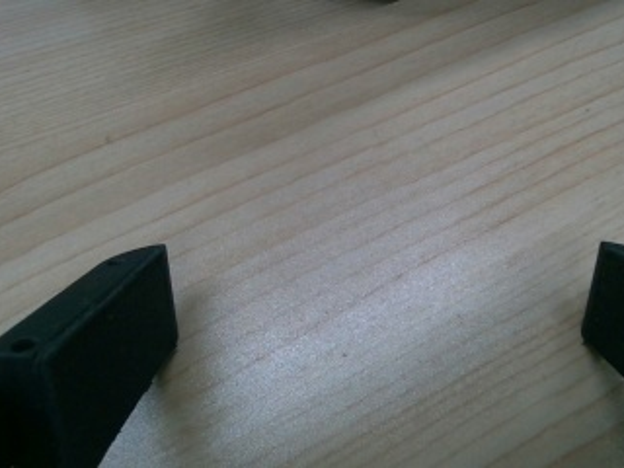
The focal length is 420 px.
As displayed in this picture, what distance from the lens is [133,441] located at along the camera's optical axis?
10.7 centimetres

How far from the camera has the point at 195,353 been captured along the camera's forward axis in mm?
117

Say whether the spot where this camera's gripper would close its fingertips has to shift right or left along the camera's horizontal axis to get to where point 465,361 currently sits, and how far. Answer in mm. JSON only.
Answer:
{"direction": "right", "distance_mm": 26}

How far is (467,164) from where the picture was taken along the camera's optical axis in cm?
14.0

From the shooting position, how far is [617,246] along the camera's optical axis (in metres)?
0.083

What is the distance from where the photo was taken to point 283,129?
0.151 meters

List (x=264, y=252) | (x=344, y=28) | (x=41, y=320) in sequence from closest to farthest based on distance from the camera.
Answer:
(x=41, y=320) → (x=264, y=252) → (x=344, y=28)

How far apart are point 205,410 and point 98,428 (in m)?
0.043

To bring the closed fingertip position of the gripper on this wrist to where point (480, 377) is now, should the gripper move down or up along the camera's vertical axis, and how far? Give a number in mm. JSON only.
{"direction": "down", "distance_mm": 30}

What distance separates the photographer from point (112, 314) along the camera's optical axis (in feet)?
0.235

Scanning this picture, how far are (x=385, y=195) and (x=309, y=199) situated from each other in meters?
0.025

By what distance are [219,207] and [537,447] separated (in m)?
0.111

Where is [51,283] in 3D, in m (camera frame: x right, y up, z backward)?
(-0.077, -0.015, -0.129)

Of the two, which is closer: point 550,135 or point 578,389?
point 578,389

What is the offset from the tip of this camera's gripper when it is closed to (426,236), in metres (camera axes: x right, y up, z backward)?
(0.020, 0.007, -0.016)

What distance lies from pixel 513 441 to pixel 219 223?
0.102 meters

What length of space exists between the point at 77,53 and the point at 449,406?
7.40 inches

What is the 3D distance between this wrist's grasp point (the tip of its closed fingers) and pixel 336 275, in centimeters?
1.5

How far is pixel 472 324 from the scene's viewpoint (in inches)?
4.55

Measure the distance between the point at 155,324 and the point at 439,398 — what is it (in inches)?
2.83

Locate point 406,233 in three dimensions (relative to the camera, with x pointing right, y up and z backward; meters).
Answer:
(0.029, 0.000, -0.130)

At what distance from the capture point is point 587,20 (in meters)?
0.169

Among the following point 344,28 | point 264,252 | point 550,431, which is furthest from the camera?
point 344,28

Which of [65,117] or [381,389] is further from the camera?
[65,117]

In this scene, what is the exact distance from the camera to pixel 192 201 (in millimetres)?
139

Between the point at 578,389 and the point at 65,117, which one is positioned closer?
the point at 578,389

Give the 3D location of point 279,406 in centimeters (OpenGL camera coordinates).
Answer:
(-0.8, -4.4, -10.9)
